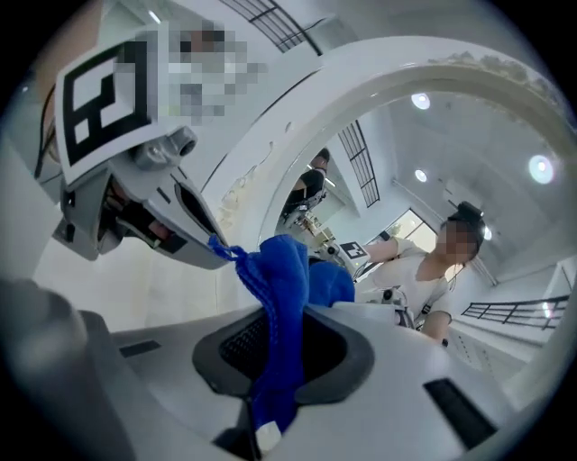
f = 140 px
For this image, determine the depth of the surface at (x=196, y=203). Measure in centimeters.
11.7 centimeters
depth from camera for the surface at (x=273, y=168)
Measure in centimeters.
23.8 centimeters
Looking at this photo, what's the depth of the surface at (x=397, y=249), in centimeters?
46.9 centimeters
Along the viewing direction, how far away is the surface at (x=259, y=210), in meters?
0.234 meters
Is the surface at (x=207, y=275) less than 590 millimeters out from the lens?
yes
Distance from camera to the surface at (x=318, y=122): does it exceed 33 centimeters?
no
